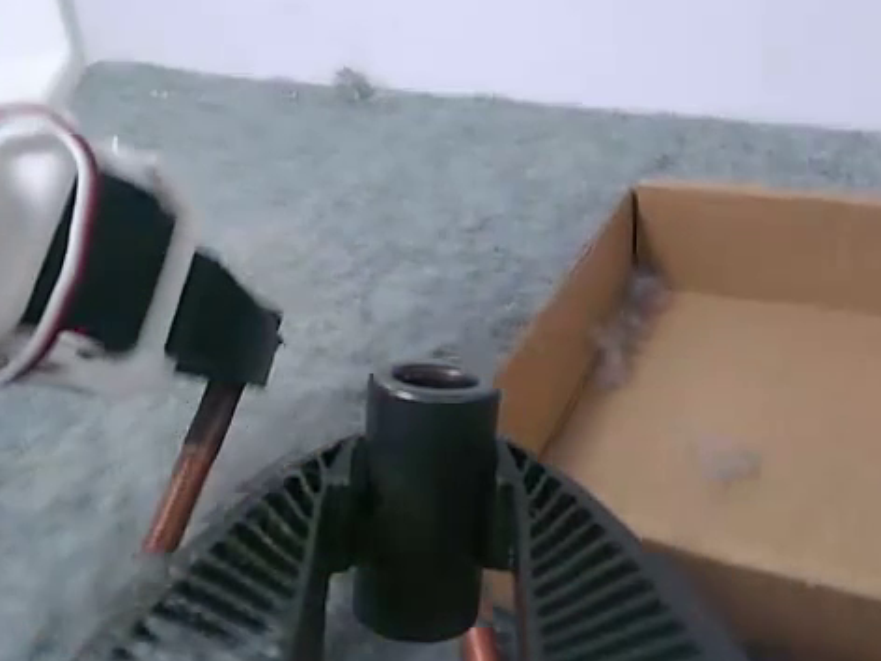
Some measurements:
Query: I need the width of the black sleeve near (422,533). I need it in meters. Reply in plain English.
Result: For the black sleeve near (422,533), the width is 0.017 meters.
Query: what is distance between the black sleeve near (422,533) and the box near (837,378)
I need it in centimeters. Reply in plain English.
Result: Measured point to point, the black sleeve near (422,533) and the box near (837,378) are 19.2 centimeters apart.
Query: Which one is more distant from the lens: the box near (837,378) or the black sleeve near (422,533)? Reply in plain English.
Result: Comparing the box near (837,378) with the black sleeve near (422,533), the object at greater depth is the box.
